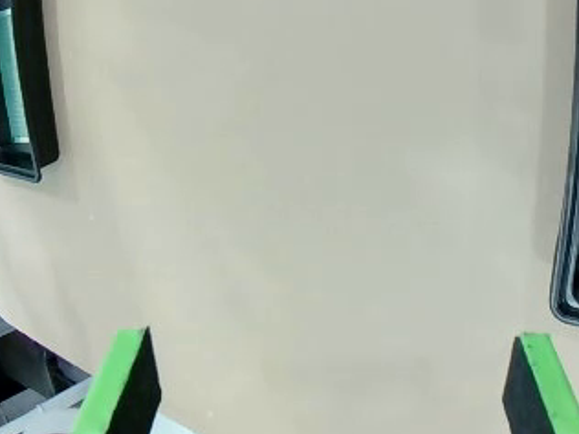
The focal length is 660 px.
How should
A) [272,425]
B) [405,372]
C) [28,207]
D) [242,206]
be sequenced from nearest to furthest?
[405,372] < [242,206] < [272,425] < [28,207]

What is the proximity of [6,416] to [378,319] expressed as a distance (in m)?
2.753

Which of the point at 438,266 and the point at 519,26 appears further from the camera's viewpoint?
the point at 438,266

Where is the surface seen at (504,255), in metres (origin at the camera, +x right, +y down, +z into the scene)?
(0.104, 0.020, 0.306)

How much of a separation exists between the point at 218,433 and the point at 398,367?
0.196 m

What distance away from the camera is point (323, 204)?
367 millimetres

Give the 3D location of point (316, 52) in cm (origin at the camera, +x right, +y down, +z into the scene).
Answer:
(1.4, -8.7, 33.8)

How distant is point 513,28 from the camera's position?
0.883 ft

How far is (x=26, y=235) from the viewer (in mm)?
604

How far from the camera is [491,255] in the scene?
311 millimetres

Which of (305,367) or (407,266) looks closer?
(407,266)

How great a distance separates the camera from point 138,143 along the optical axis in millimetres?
454

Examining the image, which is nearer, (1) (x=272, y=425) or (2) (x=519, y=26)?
(2) (x=519, y=26)

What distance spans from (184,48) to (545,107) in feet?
0.746

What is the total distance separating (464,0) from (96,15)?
27.9cm

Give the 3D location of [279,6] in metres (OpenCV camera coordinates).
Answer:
(-0.006, -0.114, 0.344)

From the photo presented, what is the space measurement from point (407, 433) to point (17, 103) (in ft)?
1.383

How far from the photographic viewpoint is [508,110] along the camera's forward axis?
11.14 inches

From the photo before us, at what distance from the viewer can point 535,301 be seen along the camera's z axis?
0.303 metres

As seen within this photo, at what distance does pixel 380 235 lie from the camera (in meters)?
0.348

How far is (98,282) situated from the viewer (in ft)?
1.783

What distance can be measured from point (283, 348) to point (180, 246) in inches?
4.04

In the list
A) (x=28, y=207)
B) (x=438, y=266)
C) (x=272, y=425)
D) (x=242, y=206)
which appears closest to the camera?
(x=438, y=266)
